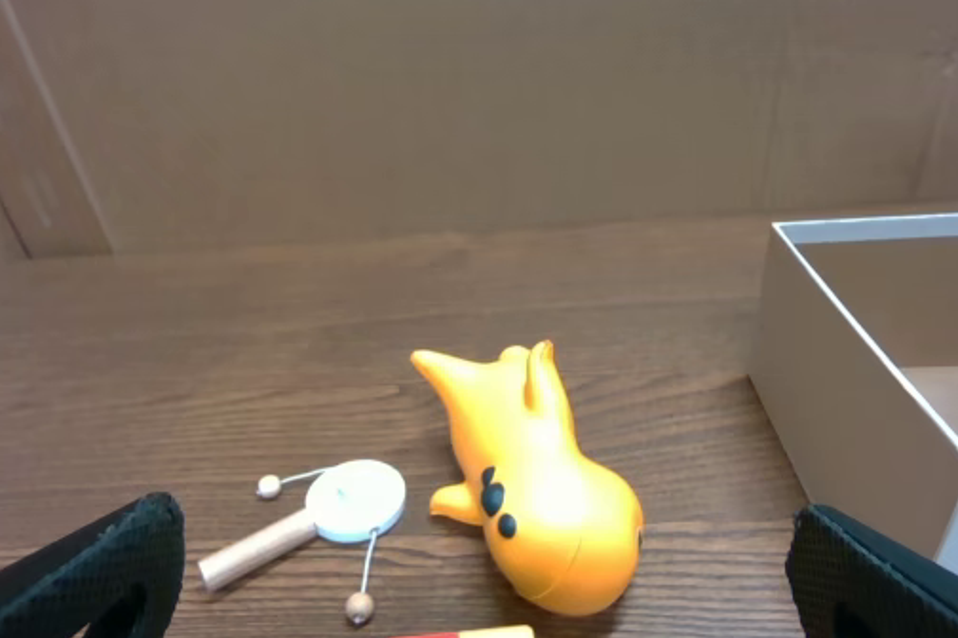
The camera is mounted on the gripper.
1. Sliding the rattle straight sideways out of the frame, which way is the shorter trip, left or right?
Left
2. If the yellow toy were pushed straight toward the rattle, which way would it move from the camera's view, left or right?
Left
